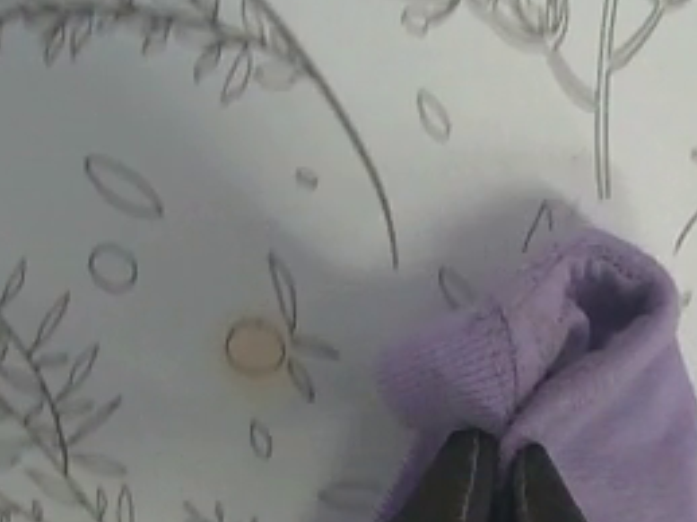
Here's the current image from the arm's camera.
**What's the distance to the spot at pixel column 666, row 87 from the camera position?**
approximately 15.3 cm

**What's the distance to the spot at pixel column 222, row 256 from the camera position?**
approximately 15.2 cm

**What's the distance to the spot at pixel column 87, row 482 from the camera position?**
approximately 15.8 cm

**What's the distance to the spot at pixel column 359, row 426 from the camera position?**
approximately 16.1 cm

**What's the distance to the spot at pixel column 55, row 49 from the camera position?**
approximately 14.2 cm

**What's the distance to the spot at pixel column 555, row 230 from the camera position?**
approximately 15.6 cm

